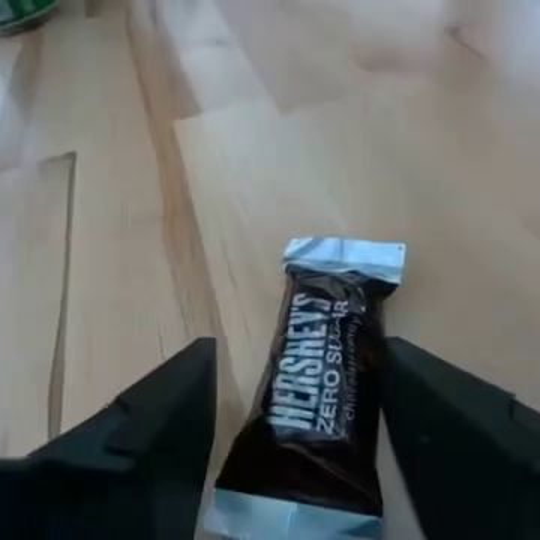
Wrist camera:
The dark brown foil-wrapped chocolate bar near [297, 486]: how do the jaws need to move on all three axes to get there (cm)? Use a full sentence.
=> The end effector reaches the dark brown foil-wrapped chocolate bar near [297, 486] with its fingertips after moving 0.3cm to the left, 0.5cm down and 3.3cm back.
